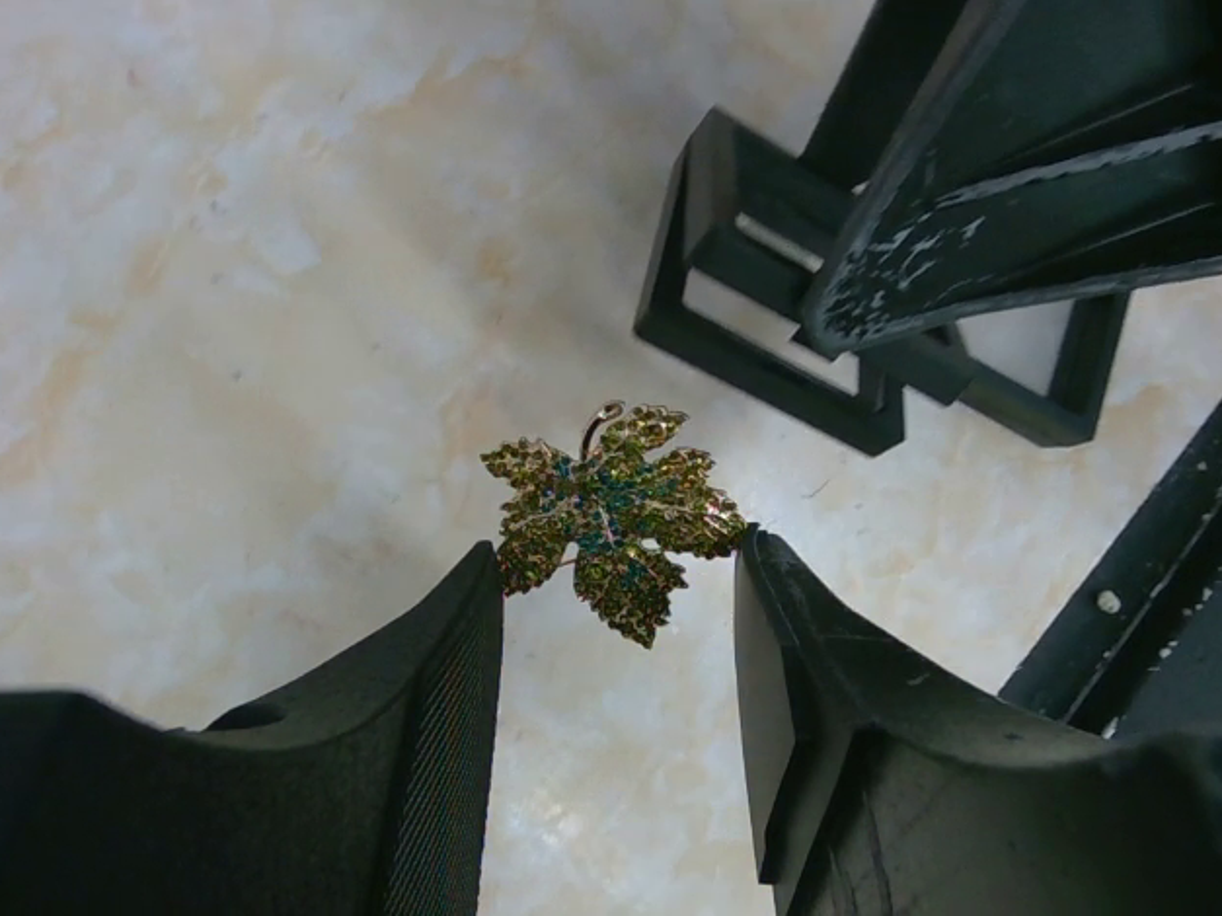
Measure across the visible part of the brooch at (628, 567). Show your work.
True size ≈ 3.5 cm
Edges: (581, 447), (655, 636)
Apparent size = sqrt((655 - 581)^2 + (636 - 447)^2) = 203 px
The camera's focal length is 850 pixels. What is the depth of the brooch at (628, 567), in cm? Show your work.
Depth = focal length * true size / apparent size = 850 * 3.5 / 203 = 14.7 cm
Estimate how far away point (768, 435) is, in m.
0.261
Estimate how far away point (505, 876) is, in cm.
22.3
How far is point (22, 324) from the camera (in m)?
0.204
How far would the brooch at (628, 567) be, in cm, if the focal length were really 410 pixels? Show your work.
Depth = focal length * true size / apparent size = 410 * 3.5 / 203 = 7.1 cm
